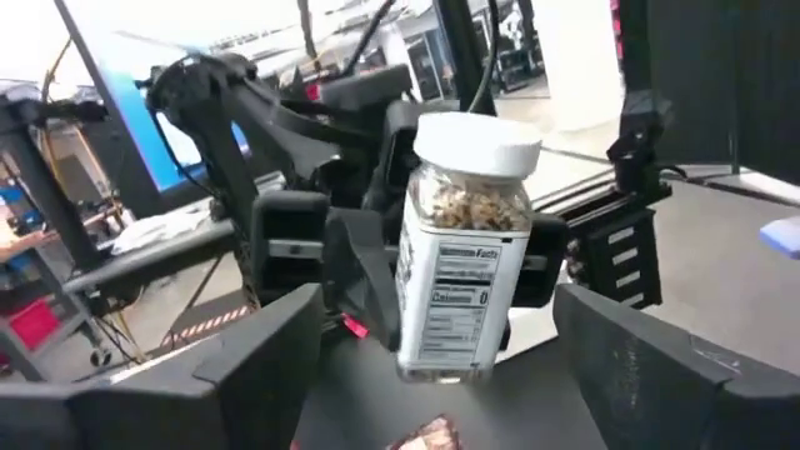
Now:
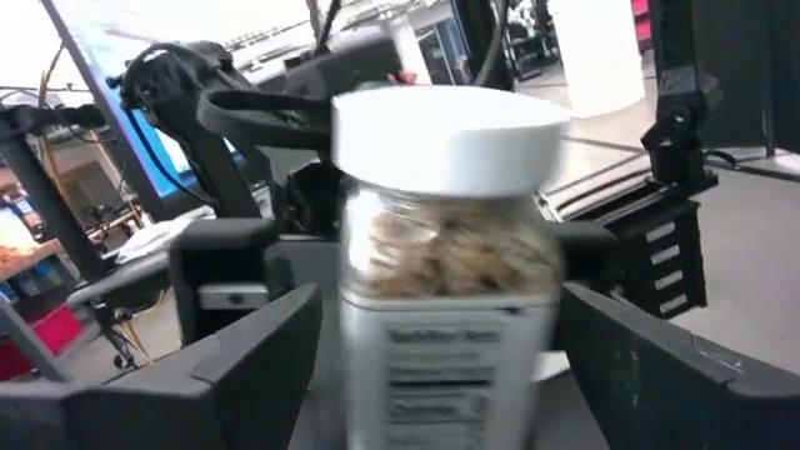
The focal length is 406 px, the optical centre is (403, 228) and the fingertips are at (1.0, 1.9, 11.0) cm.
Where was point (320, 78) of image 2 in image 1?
[352, 94]
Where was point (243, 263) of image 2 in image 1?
[296, 226]
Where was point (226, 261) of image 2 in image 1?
[285, 224]
